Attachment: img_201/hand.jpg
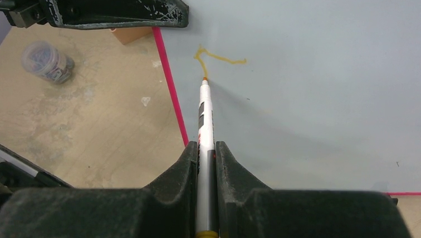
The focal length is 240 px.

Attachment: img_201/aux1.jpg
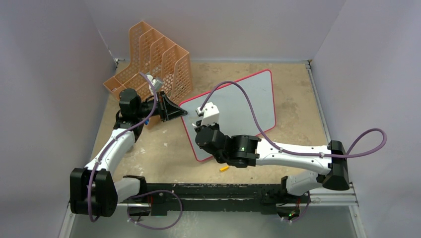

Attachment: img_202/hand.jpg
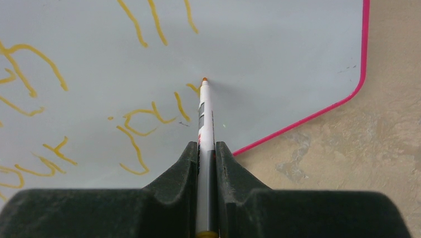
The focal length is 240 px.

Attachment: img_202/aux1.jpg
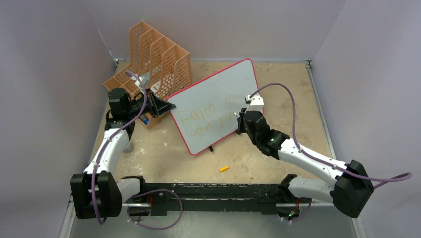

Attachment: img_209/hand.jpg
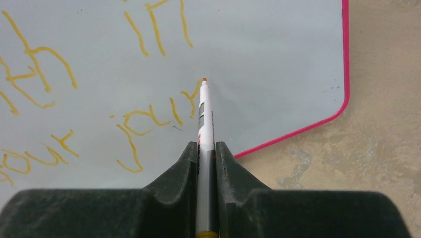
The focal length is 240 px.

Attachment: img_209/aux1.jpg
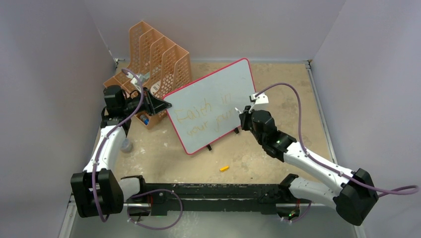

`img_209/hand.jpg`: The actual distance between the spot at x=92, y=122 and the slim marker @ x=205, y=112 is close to twelve centimetres.
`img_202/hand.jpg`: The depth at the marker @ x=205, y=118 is fifteen centimetres.
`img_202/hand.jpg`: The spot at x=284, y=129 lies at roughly twenty-six centimetres from the camera.
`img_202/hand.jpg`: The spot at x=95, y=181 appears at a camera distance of twenty-four centimetres.
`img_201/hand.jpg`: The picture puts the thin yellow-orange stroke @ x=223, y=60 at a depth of nineteen centimetres.
